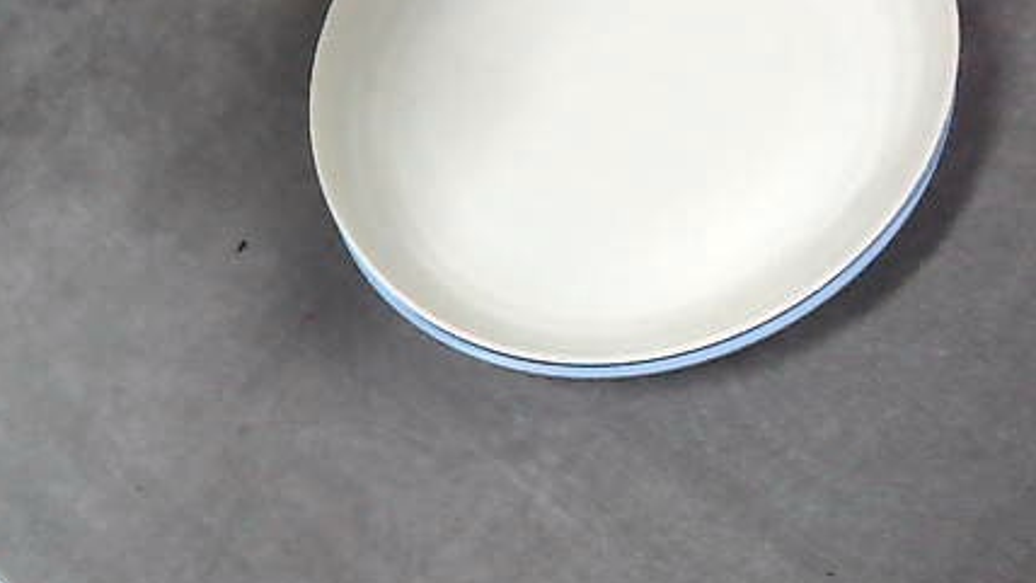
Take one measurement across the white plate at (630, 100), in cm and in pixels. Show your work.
Physical span ≈ 19.9 cm
Edge pixels: (311, 117), (947, 117)
Span in pixels = 947 − 311 = 636 px
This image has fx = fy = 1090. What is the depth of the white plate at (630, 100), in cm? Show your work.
Depth = focal length × physical span / span in pixels = 1090 × 19.9 / 636 = 34.1 cm
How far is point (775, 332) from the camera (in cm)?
33.9
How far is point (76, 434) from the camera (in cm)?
40.8
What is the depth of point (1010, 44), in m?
0.34
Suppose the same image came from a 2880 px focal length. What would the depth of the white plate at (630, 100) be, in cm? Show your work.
Depth = focal length × physical span / span in pixels = 2880 × 19.9 / 636 = 90.1 cm
